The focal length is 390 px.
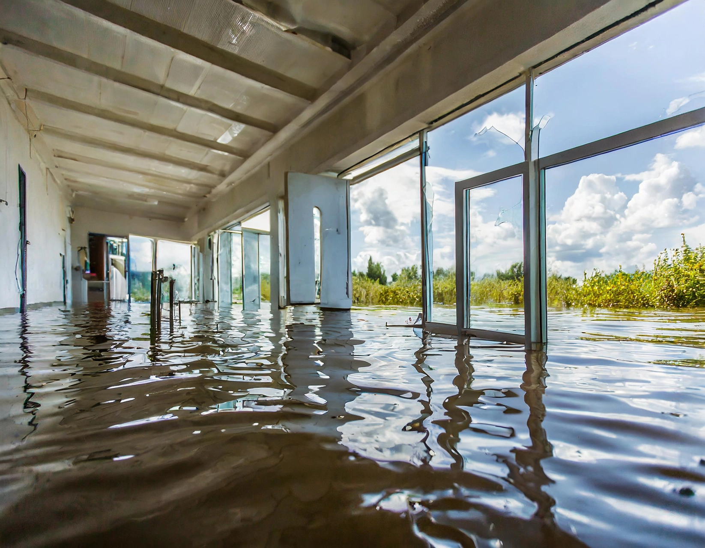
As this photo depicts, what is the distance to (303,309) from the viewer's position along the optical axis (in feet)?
22.8

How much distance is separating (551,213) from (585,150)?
50cm

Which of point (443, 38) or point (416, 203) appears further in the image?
point (416, 203)

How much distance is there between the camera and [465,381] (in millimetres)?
1440

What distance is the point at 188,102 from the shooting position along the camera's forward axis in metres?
4.91

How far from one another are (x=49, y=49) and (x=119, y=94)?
2.66 feet

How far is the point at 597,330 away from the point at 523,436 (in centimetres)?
283

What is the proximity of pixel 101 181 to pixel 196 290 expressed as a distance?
4.78 meters

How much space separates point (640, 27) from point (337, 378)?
2.97 m

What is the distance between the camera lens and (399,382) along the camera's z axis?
1382 mm

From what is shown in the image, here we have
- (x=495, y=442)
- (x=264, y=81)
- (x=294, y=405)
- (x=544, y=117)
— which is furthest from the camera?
(x=264, y=81)

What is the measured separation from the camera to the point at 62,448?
79 cm

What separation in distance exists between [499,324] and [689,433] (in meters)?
2.29

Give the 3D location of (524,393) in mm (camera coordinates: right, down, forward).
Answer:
(567, 392, 1278)

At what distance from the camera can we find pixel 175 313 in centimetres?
638

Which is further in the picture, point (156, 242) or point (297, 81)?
point (156, 242)

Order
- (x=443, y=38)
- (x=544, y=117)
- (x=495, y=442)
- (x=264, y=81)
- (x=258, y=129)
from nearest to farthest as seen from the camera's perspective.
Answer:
(x=495, y=442) < (x=544, y=117) < (x=443, y=38) < (x=264, y=81) < (x=258, y=129)

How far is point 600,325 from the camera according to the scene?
3.44m

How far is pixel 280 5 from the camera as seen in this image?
335 centimetres

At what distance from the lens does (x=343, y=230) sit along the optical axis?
18.9 feet

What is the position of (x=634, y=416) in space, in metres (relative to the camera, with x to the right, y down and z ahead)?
(0.76, 0.39, 1.05)

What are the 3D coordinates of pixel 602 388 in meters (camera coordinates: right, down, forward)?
(0.87, 0.40, 1.36)

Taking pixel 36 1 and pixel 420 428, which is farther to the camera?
pixel 36 1
